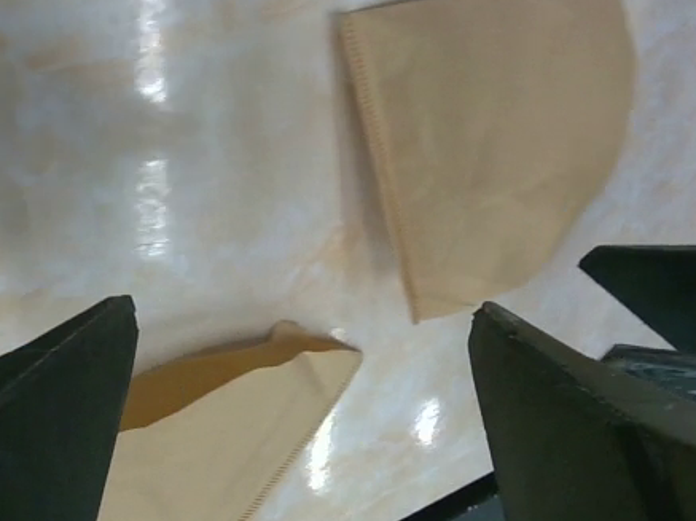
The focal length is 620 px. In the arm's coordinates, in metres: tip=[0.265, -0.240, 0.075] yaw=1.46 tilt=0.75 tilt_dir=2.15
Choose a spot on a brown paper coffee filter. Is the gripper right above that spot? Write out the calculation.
Brown paper coffee filter: at (214, 424)
Spot straight below the gripper: (188, 235)
Error right in the image ≈ -0.002 m
Error up in the image ≈ -0.068 m
Image right, in the arm's axes = (cos(yaw), sin(yaw)) = (cos(1.46), sin(1.46)) = (0.111, 0.994)
Image up, in the arm's axes = (-sin(yaw), cos(yaw)) = (-0.994, 0.111)
Move = error right * image right + error up * image up = -0.002 * (0.111, 0.994) + (-0.068) * (-0.994, 0.111) = (0.067, -0.010) m
Goal = tip + move = (0.265, -0.240) + (0.067, -0.010) = (0.332, -0.250) m
Length of the move = sqrt(0.067^2 + (-0.010)^2) = 0.068 m
Lined up (within 0.02 m)? 0.068 >= 0.02, so no
